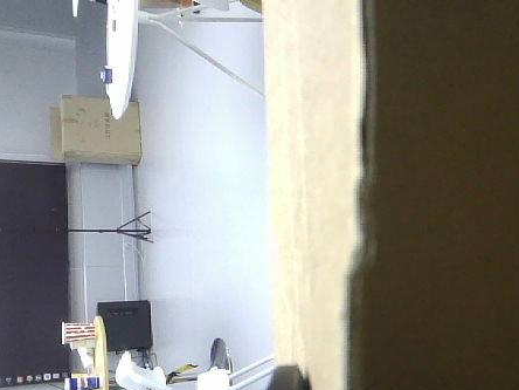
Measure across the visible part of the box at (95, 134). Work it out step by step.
True size: about 47.7 cm
Opposite edges: (94, 162), (97, 99)
Size in the image = sqrt((97 - 94)^2 + (162 - 99)^2) = 63 px
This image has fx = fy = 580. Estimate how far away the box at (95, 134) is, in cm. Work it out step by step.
Depth = focal length * true size / size in the image = 580 * 47.7 / 63 = 439.1 cm
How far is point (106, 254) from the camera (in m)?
4.365
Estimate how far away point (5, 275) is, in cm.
404.9
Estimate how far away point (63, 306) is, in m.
4.184
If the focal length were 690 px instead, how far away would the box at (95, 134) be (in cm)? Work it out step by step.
Depth = focal length * true size / size in the image = 690 * 47.7 / 63 = 522.4 cm
